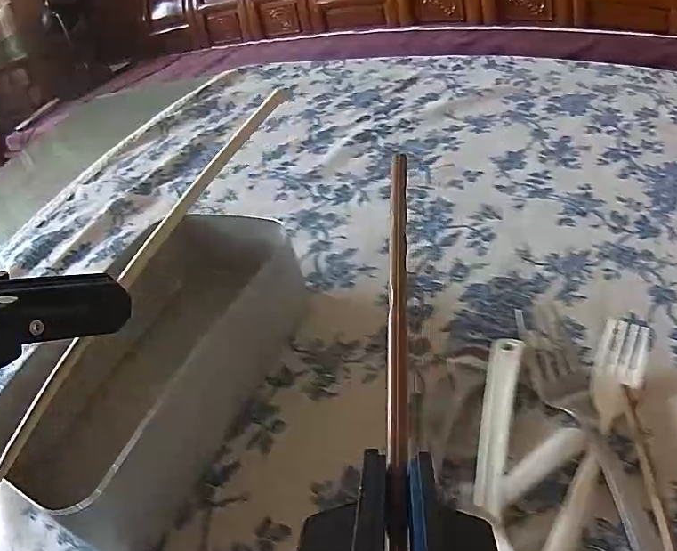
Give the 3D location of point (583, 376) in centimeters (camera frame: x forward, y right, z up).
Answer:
(25.5, 12.4, -5.0)

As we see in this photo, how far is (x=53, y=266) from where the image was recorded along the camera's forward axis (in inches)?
19.02

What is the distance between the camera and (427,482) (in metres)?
0.104

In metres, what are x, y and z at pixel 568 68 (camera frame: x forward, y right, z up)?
(0.584, 0.268, 0.256)

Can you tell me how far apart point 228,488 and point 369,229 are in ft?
0.699

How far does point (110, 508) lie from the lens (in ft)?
0.683

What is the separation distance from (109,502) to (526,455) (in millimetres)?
188

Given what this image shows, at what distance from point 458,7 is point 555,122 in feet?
3.021

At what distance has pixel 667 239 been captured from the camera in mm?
320

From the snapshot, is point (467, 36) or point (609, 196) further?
point (467, 36)

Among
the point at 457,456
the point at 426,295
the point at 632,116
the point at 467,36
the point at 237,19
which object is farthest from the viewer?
the point at 237,19

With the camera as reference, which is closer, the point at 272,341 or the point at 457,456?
the point at 457,456

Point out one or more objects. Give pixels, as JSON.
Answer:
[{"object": "grey tray", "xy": [186, 357]}]

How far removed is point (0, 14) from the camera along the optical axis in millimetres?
1595

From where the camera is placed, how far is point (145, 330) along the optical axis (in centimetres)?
36.8

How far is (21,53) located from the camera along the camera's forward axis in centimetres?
165.5

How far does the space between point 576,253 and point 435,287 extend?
0.313 feet

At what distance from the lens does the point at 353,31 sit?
134.5 centimetres
